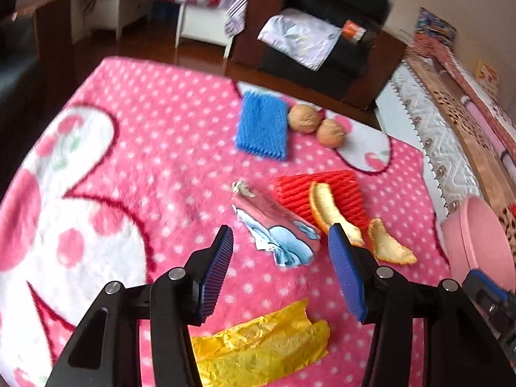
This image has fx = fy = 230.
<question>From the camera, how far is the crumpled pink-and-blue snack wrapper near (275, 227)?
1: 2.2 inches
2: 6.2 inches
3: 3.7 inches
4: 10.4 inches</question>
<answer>2</answer>
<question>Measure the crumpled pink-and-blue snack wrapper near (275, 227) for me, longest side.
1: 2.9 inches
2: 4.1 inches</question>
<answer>1</answer>
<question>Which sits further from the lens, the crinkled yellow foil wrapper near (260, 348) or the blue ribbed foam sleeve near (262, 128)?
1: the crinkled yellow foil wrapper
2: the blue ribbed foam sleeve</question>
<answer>2</answer>
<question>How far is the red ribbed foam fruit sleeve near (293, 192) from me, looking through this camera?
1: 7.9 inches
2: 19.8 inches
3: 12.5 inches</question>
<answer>1</answer>
